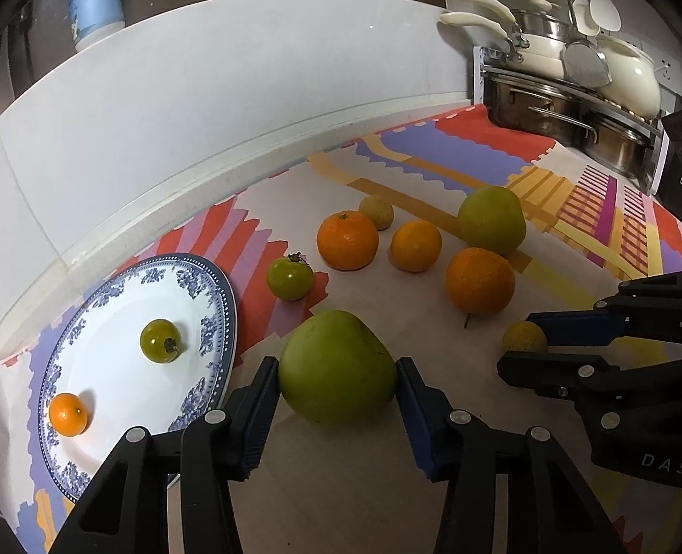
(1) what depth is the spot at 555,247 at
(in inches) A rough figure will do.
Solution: 7 in or so.
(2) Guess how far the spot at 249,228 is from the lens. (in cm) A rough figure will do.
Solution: Estimated at 25 cm.
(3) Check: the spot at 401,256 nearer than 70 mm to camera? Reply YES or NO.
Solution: NO.
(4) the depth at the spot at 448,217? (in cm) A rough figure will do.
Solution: Approximately 23 cm.
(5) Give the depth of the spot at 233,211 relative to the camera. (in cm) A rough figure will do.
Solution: 27 cm or so.
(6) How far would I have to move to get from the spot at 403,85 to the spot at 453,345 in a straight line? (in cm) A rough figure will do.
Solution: About 41 cm apart.
